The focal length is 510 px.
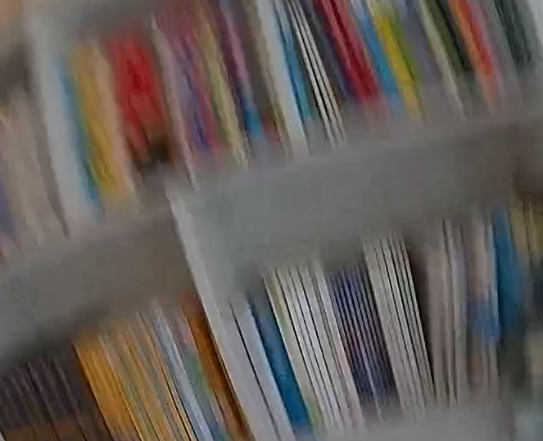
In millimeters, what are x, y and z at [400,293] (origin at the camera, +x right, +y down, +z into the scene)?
(179, 101, 689)

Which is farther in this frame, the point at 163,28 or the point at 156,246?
the point at 156,246

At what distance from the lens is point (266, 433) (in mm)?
690

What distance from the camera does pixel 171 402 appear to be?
71.6cm

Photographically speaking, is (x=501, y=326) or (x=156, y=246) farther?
(x=156, y=246)

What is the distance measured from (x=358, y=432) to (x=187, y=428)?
0.258 m

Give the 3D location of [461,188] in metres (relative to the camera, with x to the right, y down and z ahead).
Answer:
(0.297, -0.056, 0.769)

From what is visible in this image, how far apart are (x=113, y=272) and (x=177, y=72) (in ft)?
1.253

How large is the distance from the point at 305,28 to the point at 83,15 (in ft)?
1.141

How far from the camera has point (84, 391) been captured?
713mm

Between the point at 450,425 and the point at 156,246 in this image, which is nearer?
the point at 450,425

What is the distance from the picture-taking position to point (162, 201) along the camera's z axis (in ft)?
2.158

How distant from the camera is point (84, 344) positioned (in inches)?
28.64

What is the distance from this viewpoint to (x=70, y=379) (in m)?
0.714

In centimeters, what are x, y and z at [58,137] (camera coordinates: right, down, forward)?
(-30.9, -12.7, 67.8)

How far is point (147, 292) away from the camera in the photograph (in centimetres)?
86.0

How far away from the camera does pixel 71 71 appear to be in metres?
0.696

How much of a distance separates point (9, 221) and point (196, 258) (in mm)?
333

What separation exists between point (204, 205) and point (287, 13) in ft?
0.927

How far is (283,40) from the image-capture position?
0.652 metres

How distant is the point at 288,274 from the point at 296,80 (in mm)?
263
